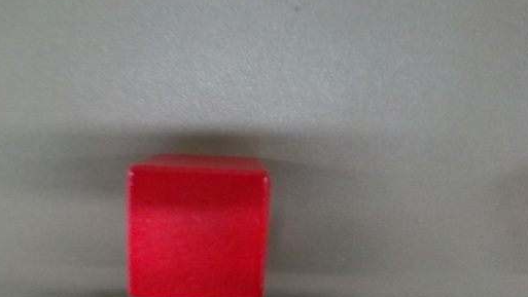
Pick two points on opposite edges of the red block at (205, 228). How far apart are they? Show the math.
Physical size ≈ 4.8 cm
Opposite edges: (129, 226), (267, 230)
Size in the image = √((267 - 129)² + (230 - 226)²) = 138 px
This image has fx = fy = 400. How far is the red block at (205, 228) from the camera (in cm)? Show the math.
Distance = focal length × physical size / size in the image = 400 × 4.8 / 138 = 13.9 cm
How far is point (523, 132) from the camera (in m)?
0.18
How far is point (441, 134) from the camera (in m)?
0.18
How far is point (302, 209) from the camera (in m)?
0.18
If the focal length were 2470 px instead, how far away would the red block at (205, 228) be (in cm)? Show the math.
Distance = focal length × physical size / size in the image = 2470 × 4.8 / 138 = 85.9 cm
